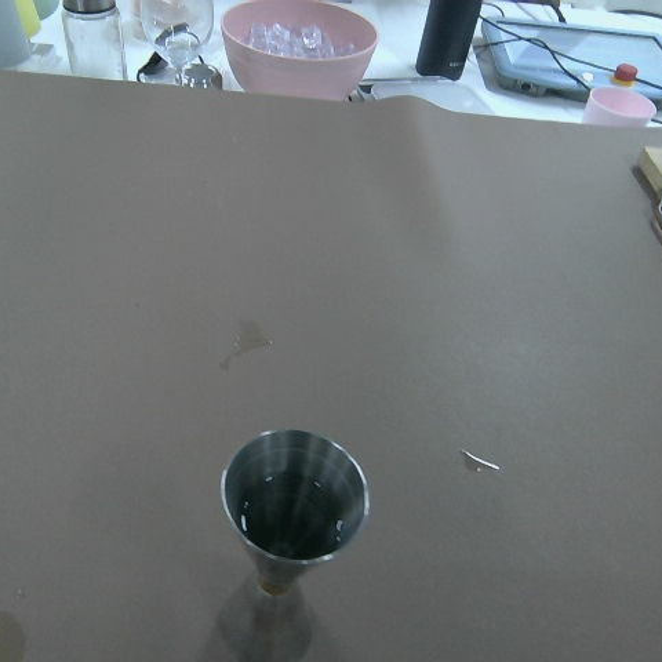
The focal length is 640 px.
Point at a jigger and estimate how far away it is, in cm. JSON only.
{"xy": [294, 490], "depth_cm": 23.0}
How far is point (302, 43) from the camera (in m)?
0.832
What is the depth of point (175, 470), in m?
0.340
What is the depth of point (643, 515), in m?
0.343
